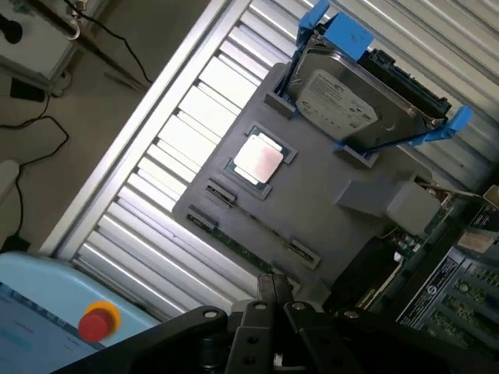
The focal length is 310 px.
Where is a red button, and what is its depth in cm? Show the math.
Position in the image: (96, 325)
Endpoints: (88, 313), (103, 337)
Apparent size = √((103 − 88)² + (337 − 313)²) = 28 px
Physical size ≈ 2.7 cm
Distance from the camera = focal length × physical size / apparent size = 310 × 2.7 / 28 = 29.9 cm
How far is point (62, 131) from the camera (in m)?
1.184
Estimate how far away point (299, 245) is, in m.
0.319
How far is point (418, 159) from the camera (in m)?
0.347
